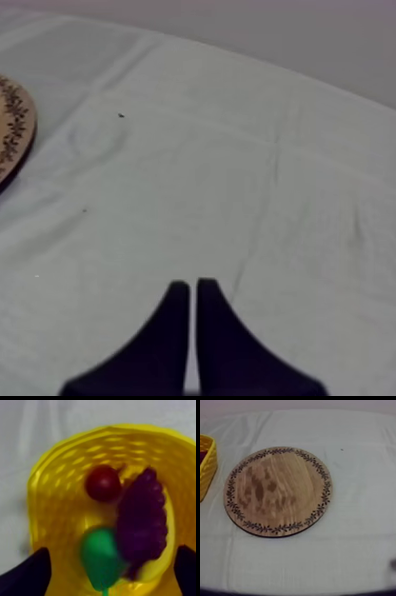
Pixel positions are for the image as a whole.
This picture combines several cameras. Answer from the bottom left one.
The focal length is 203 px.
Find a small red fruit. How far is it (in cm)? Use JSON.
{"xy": [103, 483], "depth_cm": 25.8}
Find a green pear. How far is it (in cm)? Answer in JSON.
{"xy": [99, 557], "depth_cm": 24.0}
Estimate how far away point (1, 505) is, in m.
0.325
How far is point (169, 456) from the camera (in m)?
0.220
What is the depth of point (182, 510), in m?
0.239
